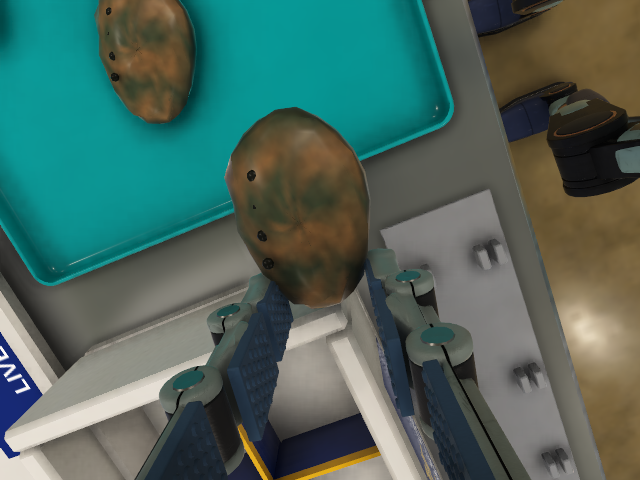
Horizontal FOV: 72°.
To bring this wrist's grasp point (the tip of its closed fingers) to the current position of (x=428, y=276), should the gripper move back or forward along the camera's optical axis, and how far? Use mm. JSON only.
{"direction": "back", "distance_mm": 25}

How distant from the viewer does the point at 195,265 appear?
30.9 centimetres

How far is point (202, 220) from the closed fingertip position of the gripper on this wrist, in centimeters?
14.0

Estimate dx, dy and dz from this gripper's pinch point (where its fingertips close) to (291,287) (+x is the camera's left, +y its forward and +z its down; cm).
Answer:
(1.3, 0.5, -0.8)

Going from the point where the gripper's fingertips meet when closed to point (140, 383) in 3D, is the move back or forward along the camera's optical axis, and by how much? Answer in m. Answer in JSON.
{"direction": "forward", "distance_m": 0.059}

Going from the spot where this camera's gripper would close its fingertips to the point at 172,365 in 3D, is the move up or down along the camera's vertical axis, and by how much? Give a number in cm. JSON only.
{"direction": "down", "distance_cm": 3.8}

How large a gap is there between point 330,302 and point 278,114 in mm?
75

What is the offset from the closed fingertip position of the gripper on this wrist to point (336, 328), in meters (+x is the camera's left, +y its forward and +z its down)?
(-0.006, 0.044, 0.016)

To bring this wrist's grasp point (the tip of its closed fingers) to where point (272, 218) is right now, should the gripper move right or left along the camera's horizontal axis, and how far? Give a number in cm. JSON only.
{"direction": "left", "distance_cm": 1.9}

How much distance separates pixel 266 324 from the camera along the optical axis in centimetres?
15.7

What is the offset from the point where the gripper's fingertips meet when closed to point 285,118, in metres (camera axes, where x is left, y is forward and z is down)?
(0.014, -0.011, -0.069)

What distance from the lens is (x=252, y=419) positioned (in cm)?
12.1

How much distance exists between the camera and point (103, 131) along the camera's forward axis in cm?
28.0

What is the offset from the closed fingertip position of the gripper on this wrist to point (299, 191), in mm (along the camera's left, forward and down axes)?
(10, -11, -43)

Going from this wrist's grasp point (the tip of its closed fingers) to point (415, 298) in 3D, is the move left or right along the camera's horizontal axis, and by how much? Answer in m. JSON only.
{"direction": "right", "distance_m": 0.028}

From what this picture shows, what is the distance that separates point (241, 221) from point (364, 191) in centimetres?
4.8

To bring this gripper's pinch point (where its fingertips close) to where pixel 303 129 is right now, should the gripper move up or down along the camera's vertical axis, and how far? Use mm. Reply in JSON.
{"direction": "up", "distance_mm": 65}

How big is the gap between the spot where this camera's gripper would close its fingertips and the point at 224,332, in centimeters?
4.1

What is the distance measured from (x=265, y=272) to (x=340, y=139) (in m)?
0.059

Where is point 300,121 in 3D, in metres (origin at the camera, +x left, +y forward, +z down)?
(0.007, 0.157, -0.042)
